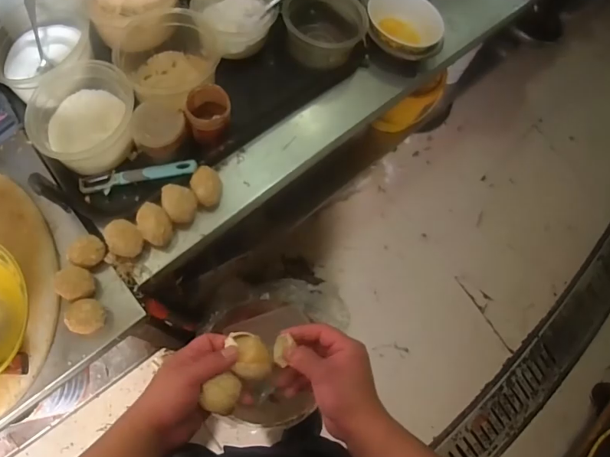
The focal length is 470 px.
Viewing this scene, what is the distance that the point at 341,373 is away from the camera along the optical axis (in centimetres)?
44.6

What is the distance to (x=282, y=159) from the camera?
28.48 inches

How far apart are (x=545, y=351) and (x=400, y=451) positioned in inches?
56.88

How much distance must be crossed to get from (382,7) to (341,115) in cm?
23.5

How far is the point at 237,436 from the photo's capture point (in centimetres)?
130.7

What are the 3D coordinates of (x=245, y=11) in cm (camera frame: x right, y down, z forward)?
(-8.8, -36.5, 73.0)

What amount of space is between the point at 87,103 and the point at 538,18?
155.9cm

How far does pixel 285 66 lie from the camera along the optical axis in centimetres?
75.8

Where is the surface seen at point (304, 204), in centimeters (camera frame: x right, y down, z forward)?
(-0.1, -5.8, 117.5)

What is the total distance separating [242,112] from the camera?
29.18 inches

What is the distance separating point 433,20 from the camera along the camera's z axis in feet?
2.61

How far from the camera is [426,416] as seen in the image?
1426 millimetres

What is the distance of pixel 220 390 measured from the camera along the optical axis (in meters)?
0.44

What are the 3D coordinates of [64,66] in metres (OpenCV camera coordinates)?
(-0.358, -0.255, 0.622)

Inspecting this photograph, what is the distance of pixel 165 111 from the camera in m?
0.61

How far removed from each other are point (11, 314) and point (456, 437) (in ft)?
4.61
